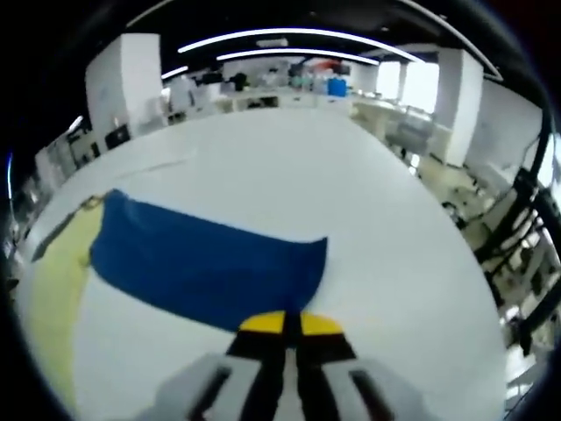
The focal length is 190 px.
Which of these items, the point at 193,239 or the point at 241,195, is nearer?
the point at 193,239

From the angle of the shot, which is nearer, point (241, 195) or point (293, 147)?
point (241, 195)

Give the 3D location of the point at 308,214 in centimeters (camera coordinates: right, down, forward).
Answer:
(2.4, -1.5, 21.2)

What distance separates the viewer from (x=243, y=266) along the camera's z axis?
0.527 ft

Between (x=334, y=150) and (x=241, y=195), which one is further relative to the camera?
(x=334, y=150)

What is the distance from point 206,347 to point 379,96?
224.87 inches

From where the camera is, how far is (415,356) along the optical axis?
9.3 cm

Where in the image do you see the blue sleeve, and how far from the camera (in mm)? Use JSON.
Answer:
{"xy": [206, 259], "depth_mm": 165}

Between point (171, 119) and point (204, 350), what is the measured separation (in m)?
3.605

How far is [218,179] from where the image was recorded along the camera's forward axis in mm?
276

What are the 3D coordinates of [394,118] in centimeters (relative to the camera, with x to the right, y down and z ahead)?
(157.9, -162.7, 207.8)

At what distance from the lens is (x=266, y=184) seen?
0.259 meters

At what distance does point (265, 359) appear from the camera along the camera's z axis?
2.41 inches

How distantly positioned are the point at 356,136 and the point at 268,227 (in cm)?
42.4

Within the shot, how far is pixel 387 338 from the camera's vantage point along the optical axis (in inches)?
4.34

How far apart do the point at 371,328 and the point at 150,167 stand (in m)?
0.535

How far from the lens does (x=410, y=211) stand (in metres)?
0.218

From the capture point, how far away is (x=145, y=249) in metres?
0.170
